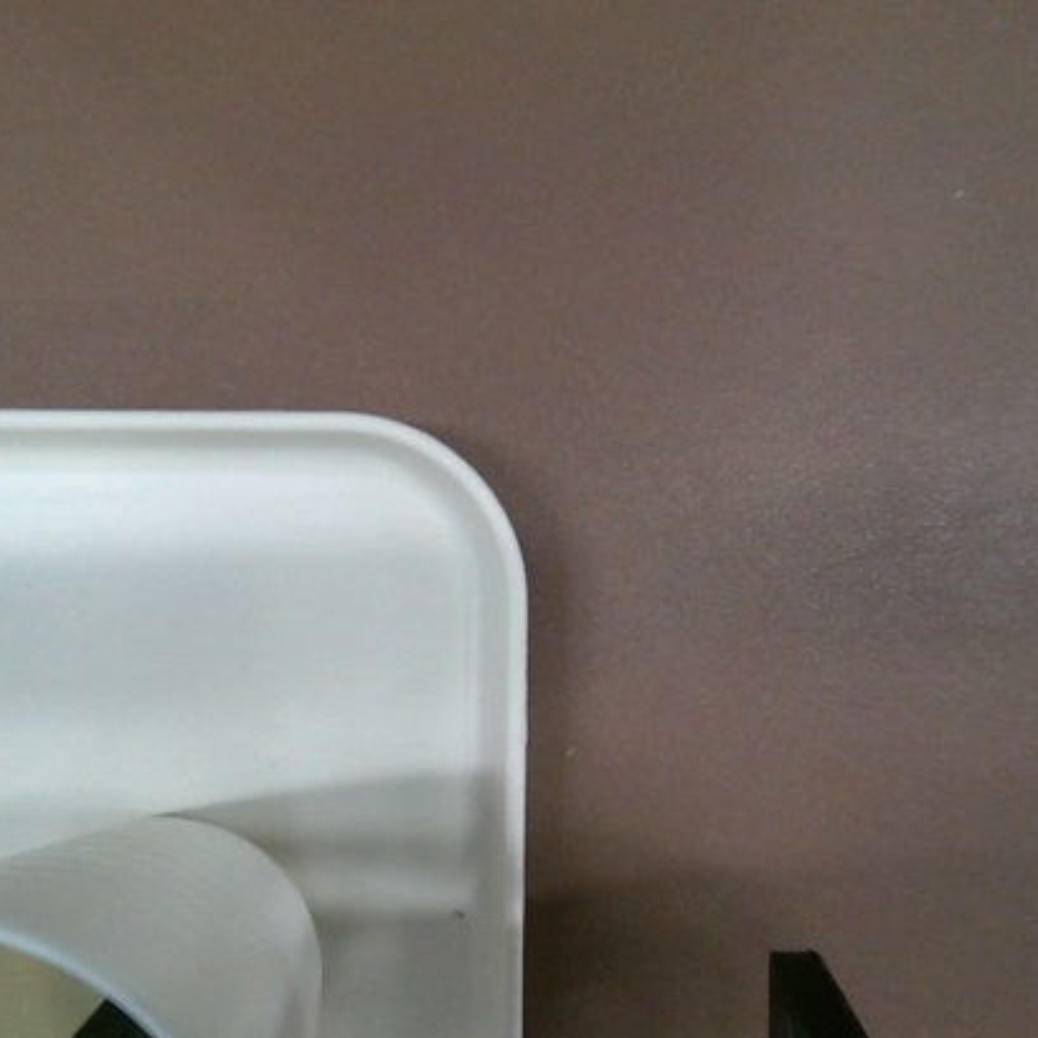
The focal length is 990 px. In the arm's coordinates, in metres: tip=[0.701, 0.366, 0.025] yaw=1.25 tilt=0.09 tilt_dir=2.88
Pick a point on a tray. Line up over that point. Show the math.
Tray: pixel (21, 628)
Spot straight below the gripper: (486, 924)
Gap right in the picture ≈ -0.088 m
Gap up in the picture ≈ 0.057 m
Picture right, in the arm's axes = (cos(yaw), sin(yaw)) = (cos(1.25), sin(1.25)) = (0.315, 0.949)
Picture up, in the arm's axes = (-sin(yaw), cos(yaw)) = (-0.949, 0.315)
Move = gap right · picture right + gap up · picture up = -0.088 · (0.315, 0.949) + 0.057 · (-0.949, 0.315) = (-0.082, -0.066) m
New position = tip + move = (0.701, 0.366) + (-0.082, -0.066) = (0.619, 0.300) m
Length of the move = √((-0.082)² + (-0.066)²) = 0.105 m
Already lined up (within 0.02 m)? 0.105 ≥ 0.02, so no
